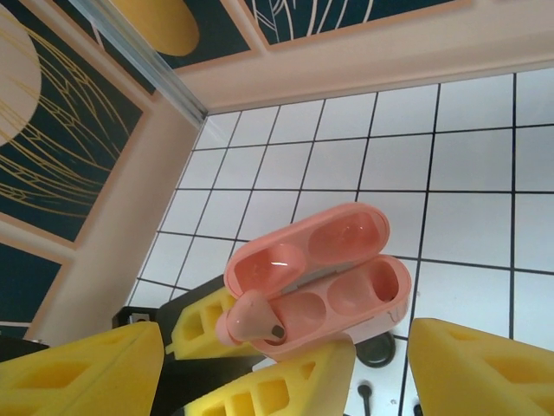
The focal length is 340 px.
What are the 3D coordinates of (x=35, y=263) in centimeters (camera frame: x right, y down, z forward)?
(-41.0, 8.7, 57.6)

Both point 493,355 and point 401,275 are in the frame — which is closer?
point 493,355

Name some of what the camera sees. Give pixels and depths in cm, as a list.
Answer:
- charging case [351,282]: 12.2 cm
- pink earbud [251,320]: 10.8 cm

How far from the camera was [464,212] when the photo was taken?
437 millimetres

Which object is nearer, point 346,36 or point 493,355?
point 493,355

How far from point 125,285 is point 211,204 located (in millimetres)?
240

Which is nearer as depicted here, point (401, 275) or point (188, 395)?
point (401, 275)

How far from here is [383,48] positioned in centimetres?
55.8

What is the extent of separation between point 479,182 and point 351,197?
17.3 cm

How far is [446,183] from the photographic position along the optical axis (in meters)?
0.467

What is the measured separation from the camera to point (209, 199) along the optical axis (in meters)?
0.674

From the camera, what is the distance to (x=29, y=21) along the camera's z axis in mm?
554

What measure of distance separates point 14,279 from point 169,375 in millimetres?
565

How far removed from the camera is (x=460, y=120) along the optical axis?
50.0 cm

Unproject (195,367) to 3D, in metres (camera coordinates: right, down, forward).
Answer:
(-0.034, 0.065, 0.141)

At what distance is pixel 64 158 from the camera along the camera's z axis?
608 millimetres

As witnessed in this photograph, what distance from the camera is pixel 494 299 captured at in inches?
14.95

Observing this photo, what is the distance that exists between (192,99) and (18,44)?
349 mm
